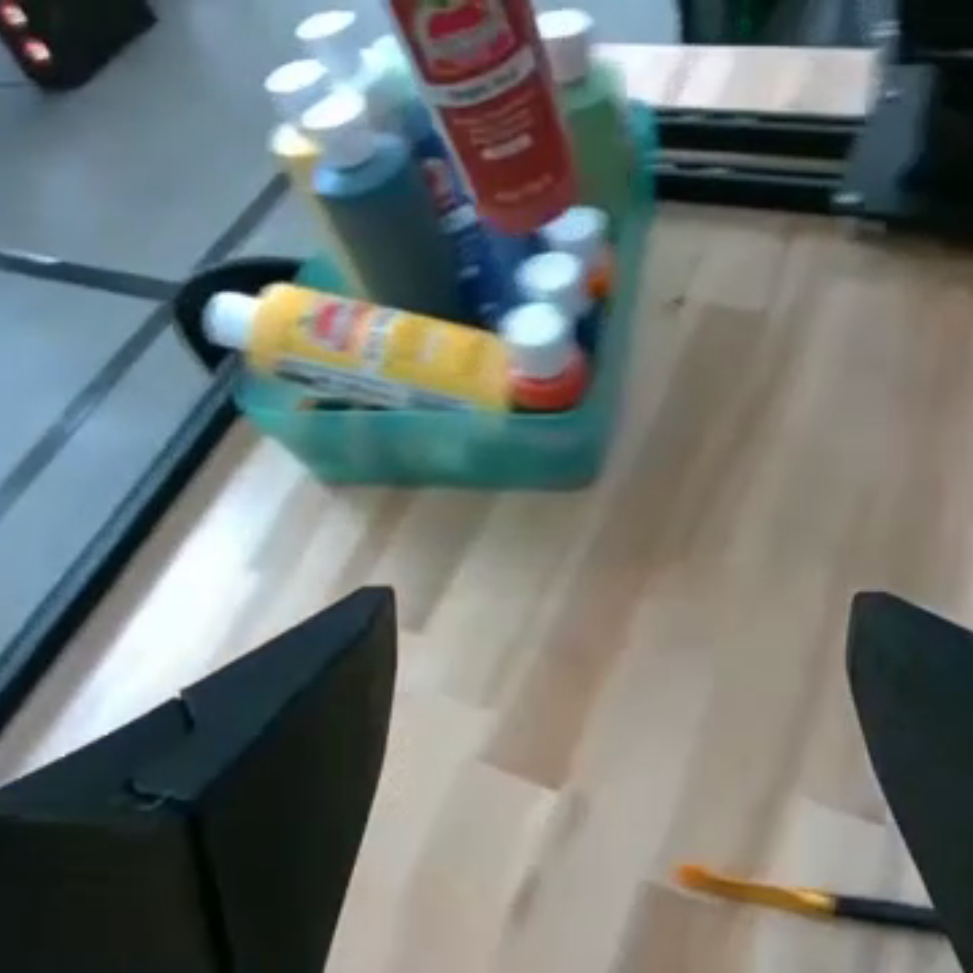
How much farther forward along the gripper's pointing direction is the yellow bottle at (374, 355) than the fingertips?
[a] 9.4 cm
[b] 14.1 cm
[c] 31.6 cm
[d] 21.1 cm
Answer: [c] 31.6 cm
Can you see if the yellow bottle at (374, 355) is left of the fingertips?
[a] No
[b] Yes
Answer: [b] Yes
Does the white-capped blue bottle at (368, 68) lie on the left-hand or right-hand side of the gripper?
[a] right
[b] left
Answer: [b] left
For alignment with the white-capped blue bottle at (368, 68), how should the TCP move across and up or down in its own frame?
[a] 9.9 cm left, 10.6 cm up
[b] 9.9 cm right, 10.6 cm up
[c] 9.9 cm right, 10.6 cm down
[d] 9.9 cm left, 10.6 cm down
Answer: [a] 9.9 cm left, 10.6 cm up
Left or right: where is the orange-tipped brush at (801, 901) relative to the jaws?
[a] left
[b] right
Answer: [b] right
